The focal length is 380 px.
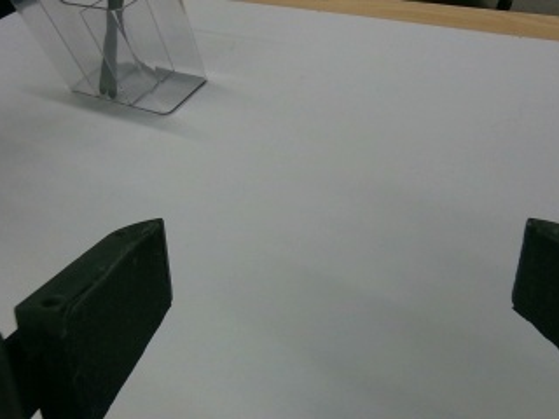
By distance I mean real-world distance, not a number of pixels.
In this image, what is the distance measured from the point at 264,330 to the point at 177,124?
0.629 ft

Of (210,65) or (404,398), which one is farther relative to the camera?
(210,65)

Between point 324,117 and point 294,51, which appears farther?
point 294,51

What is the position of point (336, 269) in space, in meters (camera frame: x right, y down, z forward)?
(0.031, 0.032, 0.203)

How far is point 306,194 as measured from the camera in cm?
24.1

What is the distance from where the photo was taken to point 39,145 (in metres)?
0.321

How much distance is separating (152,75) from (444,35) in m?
0.259

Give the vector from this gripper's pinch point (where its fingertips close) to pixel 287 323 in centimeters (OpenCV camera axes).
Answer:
(-1.3, 5.0, 7.6)

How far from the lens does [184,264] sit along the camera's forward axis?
0.725ft

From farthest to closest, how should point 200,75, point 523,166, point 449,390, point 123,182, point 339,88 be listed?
point 200,75
point 339,88
point 123,182
point 523,166
point 449,390

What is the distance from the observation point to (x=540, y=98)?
0.265 m

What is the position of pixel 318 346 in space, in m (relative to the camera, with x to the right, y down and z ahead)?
(0.019, 0.065, 0.178)

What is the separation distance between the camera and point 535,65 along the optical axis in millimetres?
290

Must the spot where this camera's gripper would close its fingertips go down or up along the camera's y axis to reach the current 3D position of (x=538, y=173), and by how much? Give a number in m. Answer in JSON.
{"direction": "up", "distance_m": 0.029}

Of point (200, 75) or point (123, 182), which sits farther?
point (200, 75)

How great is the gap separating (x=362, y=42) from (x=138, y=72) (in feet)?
0.657

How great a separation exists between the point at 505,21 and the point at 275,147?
0.304m

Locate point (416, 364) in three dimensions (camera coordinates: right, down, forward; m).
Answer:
(0.061, 0.069, 0.165)

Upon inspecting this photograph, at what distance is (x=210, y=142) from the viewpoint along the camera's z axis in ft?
0.950

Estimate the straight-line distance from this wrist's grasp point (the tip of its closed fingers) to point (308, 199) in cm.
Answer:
12.7

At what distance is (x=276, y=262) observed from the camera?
21.2 centimetres

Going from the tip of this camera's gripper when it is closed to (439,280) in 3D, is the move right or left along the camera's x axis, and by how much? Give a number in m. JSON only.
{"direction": "right", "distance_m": 0.065}

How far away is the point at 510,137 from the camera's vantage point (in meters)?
0.245

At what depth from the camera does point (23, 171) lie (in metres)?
0.301

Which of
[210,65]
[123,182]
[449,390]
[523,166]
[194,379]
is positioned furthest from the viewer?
[210,65]

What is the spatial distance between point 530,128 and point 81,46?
338mm

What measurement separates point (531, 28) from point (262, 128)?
0.302m
